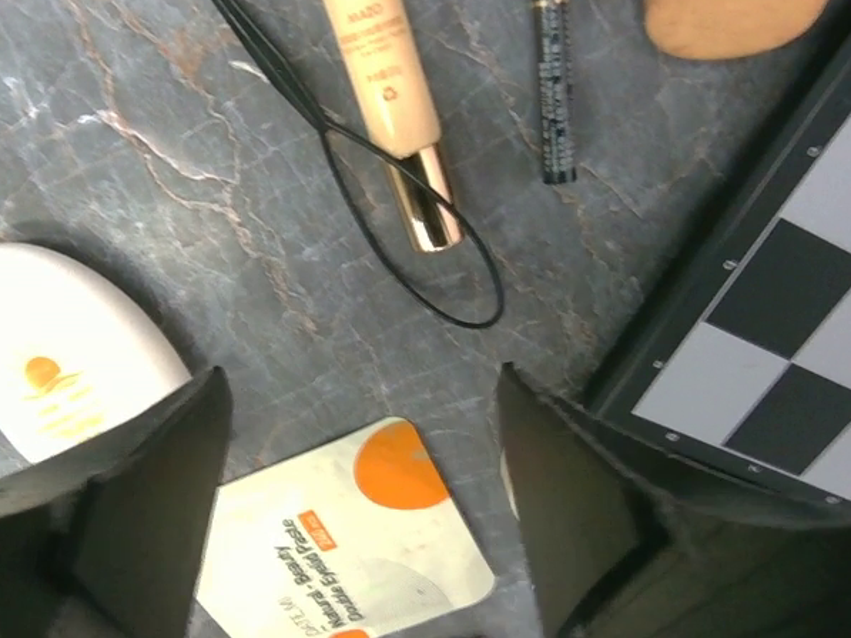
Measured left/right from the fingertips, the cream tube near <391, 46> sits 0.7 cm right.
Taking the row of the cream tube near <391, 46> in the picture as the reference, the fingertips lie below it.
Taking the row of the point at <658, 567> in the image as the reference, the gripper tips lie above it.
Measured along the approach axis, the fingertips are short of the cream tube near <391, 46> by 6.4 cm.
